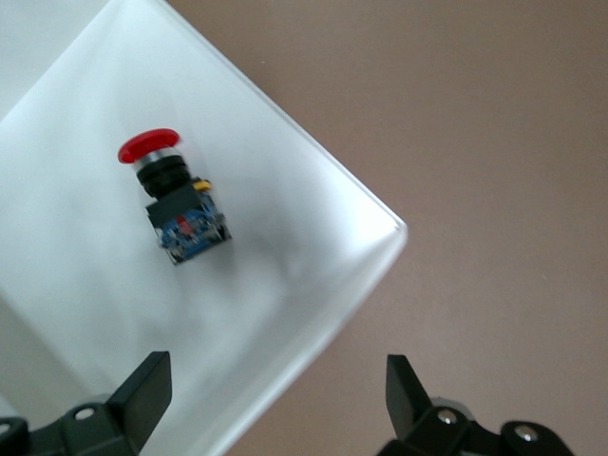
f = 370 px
The button at pixel <173, 199> is at a depth of 21.8 cm.
Relative to the camera, the point at <476, 200> sits at a depth of 36.9 cm.
The Euclidean distance from the point at <488, 395> to the point at <484, 48> measures 35.1 cm.
The point at <389, 70> lies at roughly 37.6 cm from the camera.
The depth of the point at <427, 62> minus the depth of the point at <35, 302> comes out to 12.1 cm.
The button at pixel <173, 199> lies at a distance from the point at <427, 62> of about 29.8 cm.
Measured from the camera, the point at <484, 48> is 36.9 cm away.
